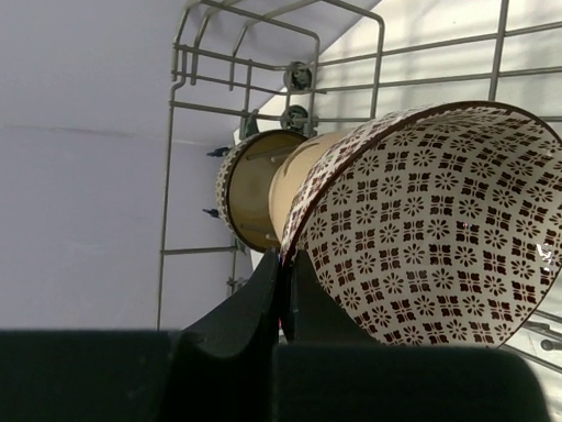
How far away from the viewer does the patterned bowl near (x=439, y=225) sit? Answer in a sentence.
In this image, the depth of the patterned bowl near (x=439, y=225) is roughly 8 in.
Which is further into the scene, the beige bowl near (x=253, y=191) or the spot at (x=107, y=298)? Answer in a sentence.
Between the beige bowl near (x=253, y=191) and the spot at (x=107, y=298), the greater distance from the camera belongs to the spot at (x=107, y=298).
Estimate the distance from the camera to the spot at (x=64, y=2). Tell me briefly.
The spot at (x=64, y=2) is at a depth of 14 in.
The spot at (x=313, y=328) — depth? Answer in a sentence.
Looking through the camera, the spot at (x=313, y=328) is about 3 in away.
